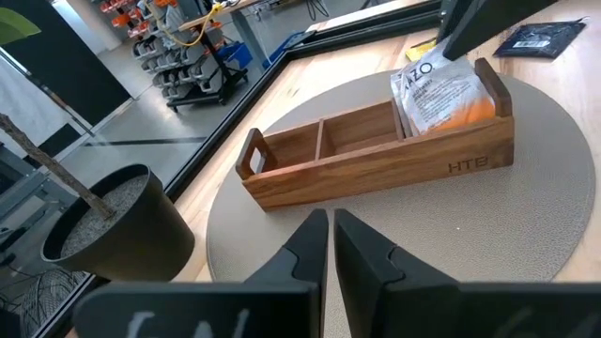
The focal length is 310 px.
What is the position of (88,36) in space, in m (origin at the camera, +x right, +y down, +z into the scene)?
(-2.896, -1.835, 4.068)

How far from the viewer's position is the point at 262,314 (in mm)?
35

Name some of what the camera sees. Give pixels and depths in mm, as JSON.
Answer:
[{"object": "orange-and-white sachet", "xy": [441, 89], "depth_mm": 235}, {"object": "tray", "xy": [377, 161], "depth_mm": 266}]

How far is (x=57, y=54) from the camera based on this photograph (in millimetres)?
3552

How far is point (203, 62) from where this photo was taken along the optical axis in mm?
2777

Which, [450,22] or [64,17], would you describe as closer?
[450,22]

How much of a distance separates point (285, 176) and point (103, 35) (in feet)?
16.828

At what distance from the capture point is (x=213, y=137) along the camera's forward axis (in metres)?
0.494

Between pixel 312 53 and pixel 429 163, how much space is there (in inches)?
17.04

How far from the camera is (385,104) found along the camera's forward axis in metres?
0.306

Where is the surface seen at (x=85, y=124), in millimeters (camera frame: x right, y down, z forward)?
(-2760, -604, 3831)

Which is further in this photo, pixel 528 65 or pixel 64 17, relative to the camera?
pixel 64 17

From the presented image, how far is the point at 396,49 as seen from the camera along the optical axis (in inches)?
19.01

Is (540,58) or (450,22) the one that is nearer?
(450,22)

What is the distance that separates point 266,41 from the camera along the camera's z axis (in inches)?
129.31

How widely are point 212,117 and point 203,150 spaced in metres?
2.506

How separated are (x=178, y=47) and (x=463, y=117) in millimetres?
2904

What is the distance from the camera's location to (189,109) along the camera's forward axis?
3.287m
